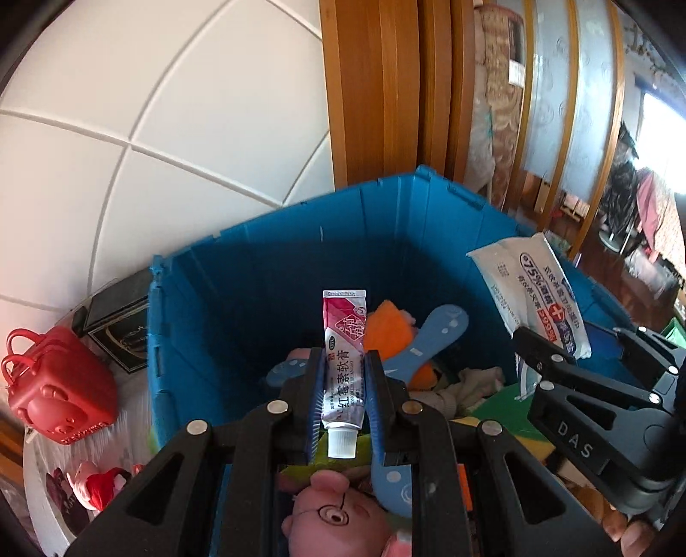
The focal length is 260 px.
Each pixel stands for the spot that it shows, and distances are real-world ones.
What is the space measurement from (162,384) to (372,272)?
36.2 centimetres

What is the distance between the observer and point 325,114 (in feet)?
1.79

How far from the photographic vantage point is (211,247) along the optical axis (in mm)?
288

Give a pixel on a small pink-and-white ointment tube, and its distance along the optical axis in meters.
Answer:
(344,343), 0.125 meters

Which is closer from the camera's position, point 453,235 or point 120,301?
point 453,235

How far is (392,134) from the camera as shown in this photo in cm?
54.4

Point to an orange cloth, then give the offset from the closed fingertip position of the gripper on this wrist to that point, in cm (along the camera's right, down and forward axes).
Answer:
(386, 326), offset (5.5, 1.1, 19.0)

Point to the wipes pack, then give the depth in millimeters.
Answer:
(536, 287), 137 millimeters

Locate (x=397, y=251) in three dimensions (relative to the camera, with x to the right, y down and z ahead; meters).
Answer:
(0.096, -0.065, 0.448)

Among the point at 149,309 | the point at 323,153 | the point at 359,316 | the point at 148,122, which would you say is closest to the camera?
the point at 359,316

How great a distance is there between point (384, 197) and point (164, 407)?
0.37 metres

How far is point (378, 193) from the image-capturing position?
361 millimetres

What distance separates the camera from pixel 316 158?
0.61 m

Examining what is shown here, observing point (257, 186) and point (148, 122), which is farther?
point (257, 186)

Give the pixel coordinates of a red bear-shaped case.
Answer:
[60, 386]

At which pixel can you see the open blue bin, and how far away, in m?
(240, 274), 0.325 m

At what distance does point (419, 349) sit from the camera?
11.16 inches

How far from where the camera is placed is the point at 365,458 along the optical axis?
0.623ft

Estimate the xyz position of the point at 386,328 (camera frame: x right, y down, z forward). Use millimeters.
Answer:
(54, 49, 317)

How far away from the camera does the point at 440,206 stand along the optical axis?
13.75 inches

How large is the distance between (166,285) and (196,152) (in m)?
0.36

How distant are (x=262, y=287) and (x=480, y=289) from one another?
304 millimetres

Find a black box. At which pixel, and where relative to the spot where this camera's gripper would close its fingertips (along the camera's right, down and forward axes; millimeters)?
[120,317], offset (-424, 20, 241)
